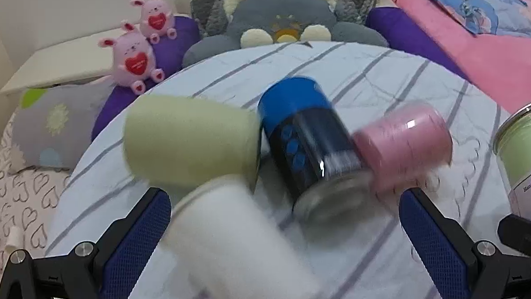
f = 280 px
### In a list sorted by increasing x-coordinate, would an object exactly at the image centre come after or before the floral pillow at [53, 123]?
after

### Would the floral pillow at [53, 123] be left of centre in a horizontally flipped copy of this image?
no

